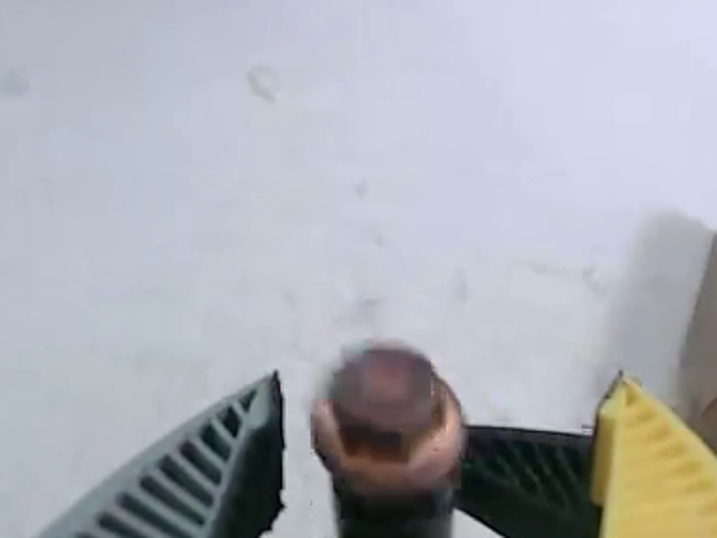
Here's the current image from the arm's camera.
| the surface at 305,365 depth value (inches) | 14.3 |
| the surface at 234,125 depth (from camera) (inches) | 17.7 |
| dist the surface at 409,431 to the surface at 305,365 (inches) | 9.5 |
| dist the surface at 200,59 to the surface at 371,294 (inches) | 7.2 |
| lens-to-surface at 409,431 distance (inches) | 4.9 |
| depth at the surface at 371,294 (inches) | 15.7 |
